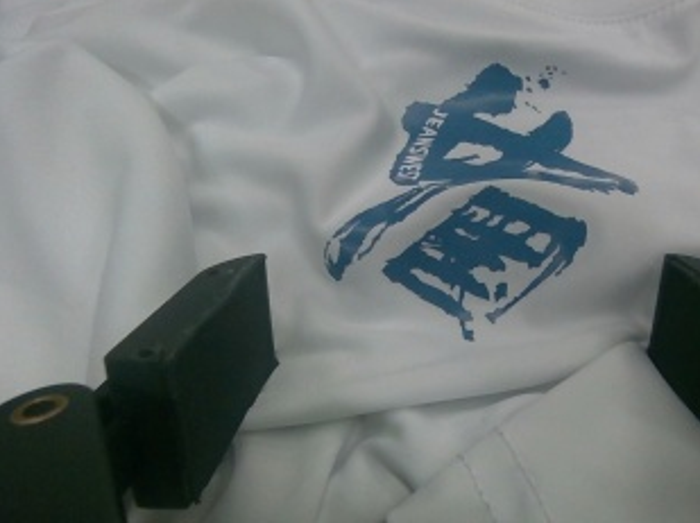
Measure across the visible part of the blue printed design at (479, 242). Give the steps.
Physical size ≈ 2.4 cm
Edge pixels: (455, 210), (523, 298)
Size in pixels = √((523 − 455)² + (298 − 210)²) = 111 px
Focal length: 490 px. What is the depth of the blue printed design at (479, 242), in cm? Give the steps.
Depth = focal length × physical size ÷ size in pixels = 490 × 2.4 ÷ 111 = 10.6 cm
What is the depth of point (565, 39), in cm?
13.9
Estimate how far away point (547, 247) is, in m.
0.099
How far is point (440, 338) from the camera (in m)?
0.095
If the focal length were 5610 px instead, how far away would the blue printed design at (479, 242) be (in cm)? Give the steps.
Depth = focal length × physical size ÷ size in pixels = 5610 × 2.4 ÷ 111 = 121.3 cm
